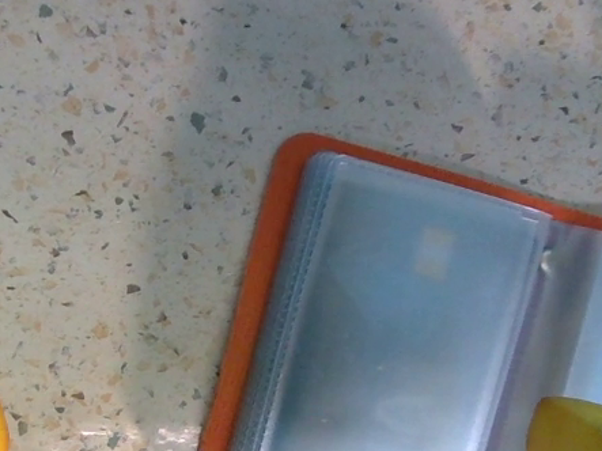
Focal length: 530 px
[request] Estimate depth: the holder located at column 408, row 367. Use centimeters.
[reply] 12.3
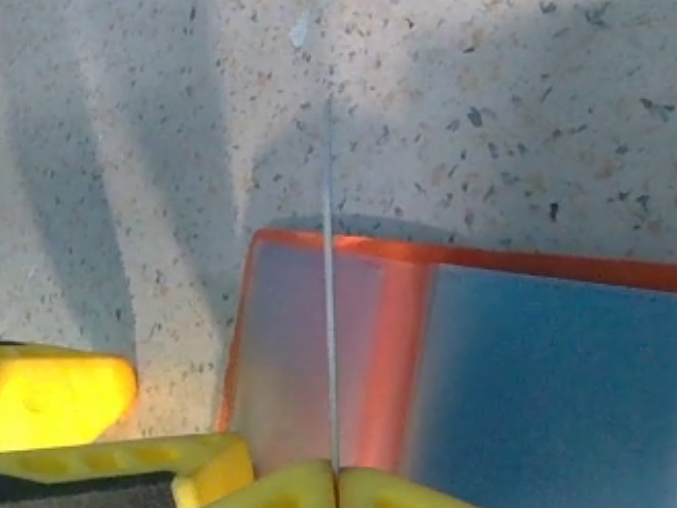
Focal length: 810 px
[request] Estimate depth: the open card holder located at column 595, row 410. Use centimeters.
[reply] 13.2
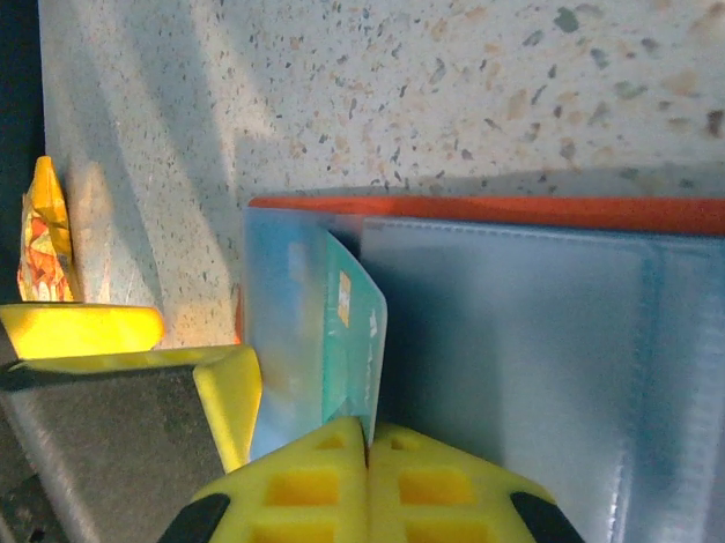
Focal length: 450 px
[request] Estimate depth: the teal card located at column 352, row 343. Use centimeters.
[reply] 10.5
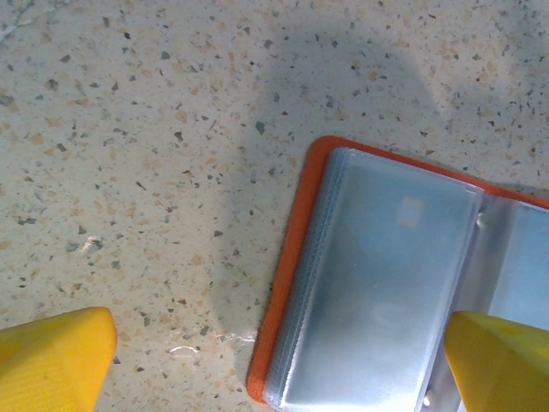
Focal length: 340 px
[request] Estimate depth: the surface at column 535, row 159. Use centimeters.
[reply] 13.9
